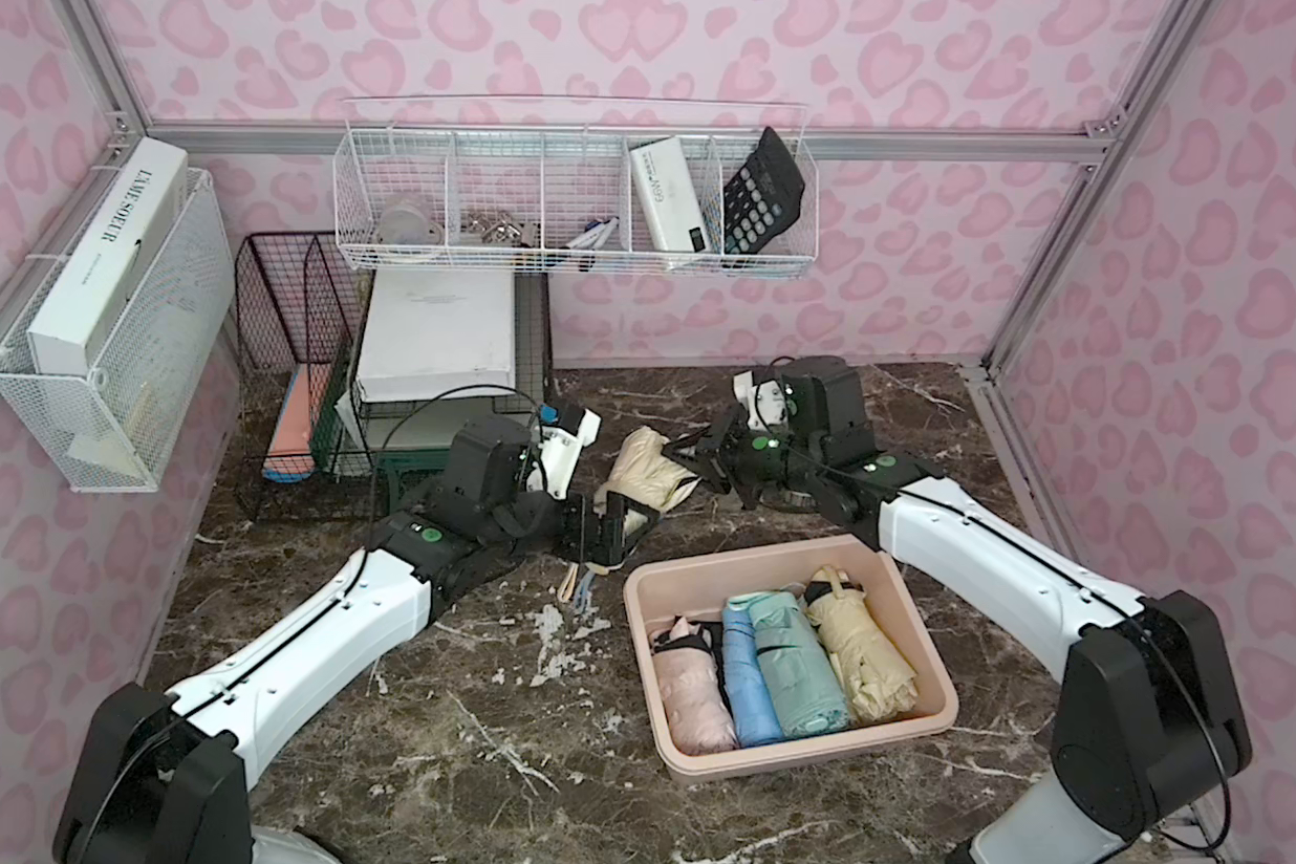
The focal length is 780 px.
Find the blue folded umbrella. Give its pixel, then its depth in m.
(756, 722), 0.793 m
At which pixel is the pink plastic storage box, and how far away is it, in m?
(770, 652), 0.823 m
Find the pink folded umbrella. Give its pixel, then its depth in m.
(699, 704), 0.816 m
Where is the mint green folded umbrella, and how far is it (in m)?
(804, 694), 0.768 m
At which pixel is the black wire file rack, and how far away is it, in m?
(326, 423), 1.078 m
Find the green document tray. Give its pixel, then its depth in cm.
(428, 435), 63.3 cm
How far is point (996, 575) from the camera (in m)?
0.53
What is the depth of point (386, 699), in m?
0.90
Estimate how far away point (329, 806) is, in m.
0.83
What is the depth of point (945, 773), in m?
0.84
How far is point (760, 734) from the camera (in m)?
0.78
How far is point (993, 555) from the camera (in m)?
0.54
